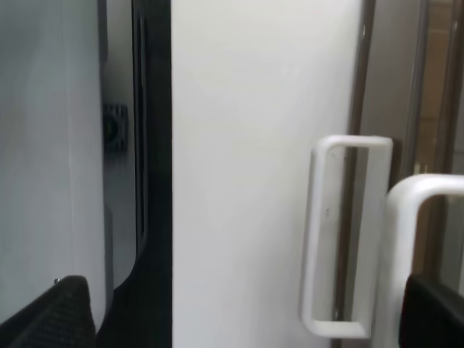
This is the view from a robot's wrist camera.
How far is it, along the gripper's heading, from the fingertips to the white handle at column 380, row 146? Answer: The white handle at column 380, row 146: 0.092 m.
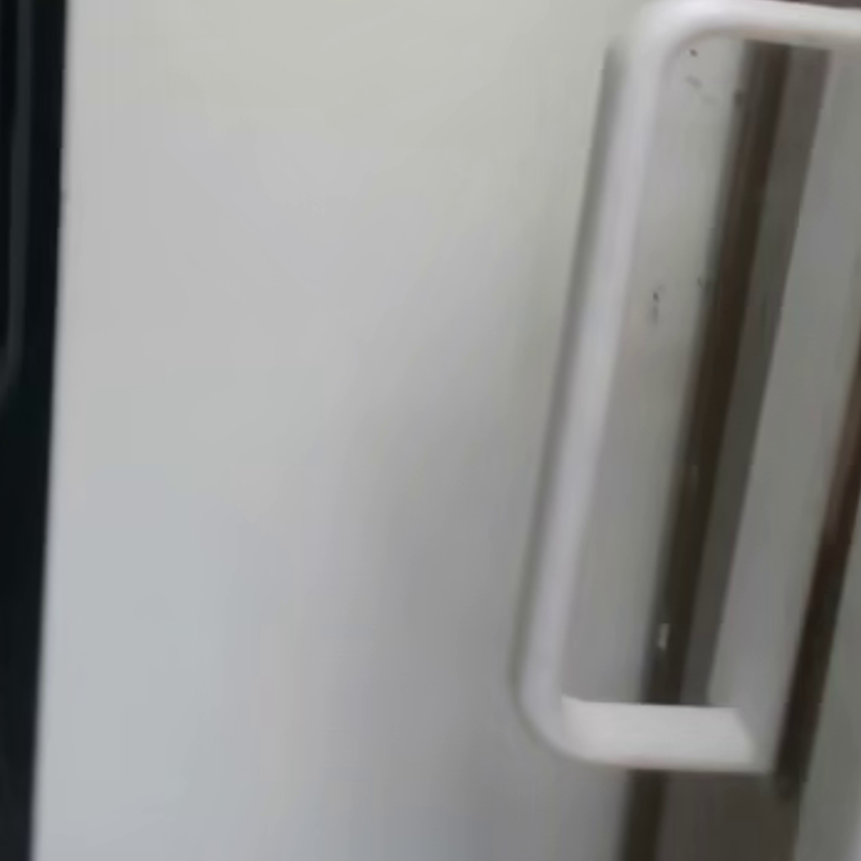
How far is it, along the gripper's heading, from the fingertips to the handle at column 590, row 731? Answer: The handle at column 590, row 731: 0.065 m.
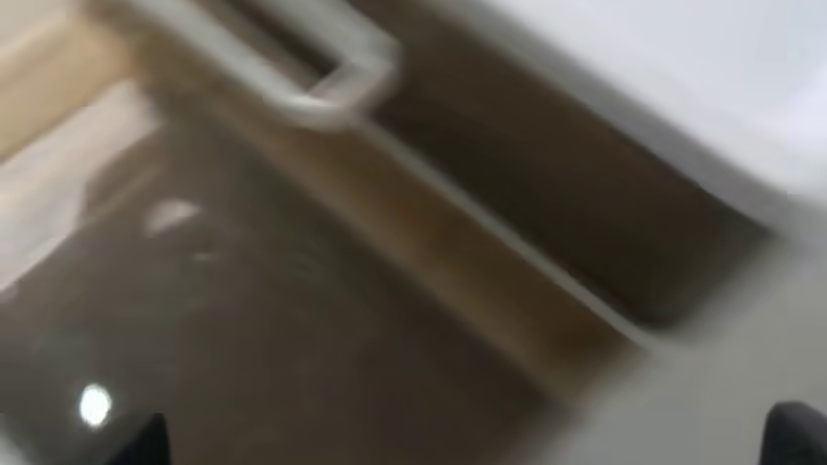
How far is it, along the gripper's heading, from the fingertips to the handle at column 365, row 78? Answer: The handle at column 365, row 78: 0.412 m.
